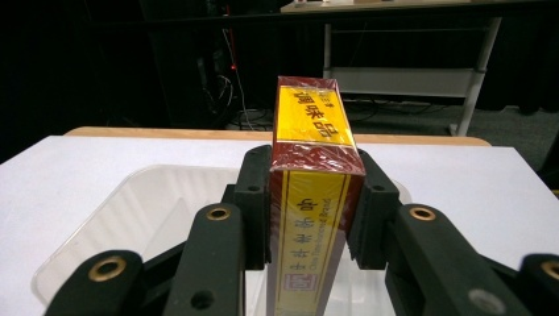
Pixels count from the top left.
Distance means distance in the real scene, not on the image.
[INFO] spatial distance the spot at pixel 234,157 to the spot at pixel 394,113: 72.1 inches
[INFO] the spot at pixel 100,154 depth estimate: 18.7 inches
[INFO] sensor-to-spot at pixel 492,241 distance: 10.7 inches
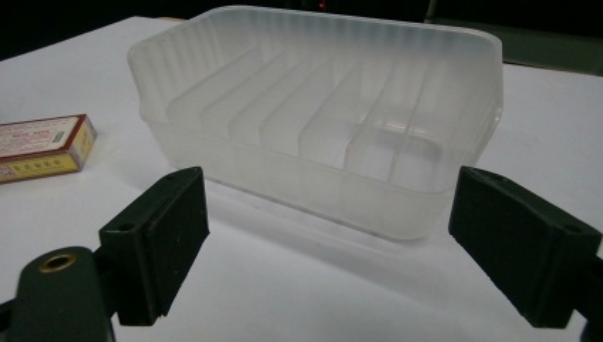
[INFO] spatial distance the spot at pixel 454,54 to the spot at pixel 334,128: 4.2 inches
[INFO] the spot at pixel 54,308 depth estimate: 1.9 inches
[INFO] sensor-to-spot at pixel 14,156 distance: 9.4 inches
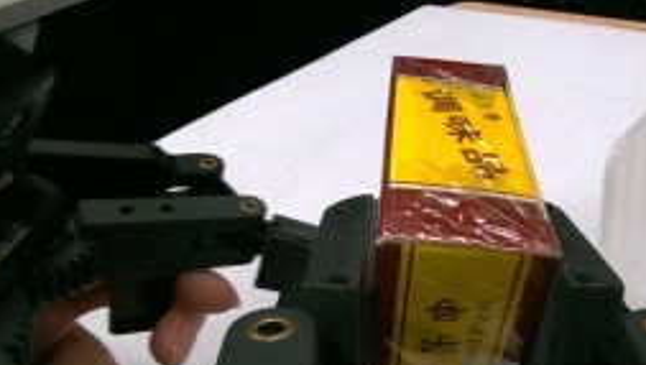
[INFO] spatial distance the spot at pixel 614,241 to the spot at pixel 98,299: 6.7 inches
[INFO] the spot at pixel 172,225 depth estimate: 5.9 inches
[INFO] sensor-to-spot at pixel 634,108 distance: 14.1 inches
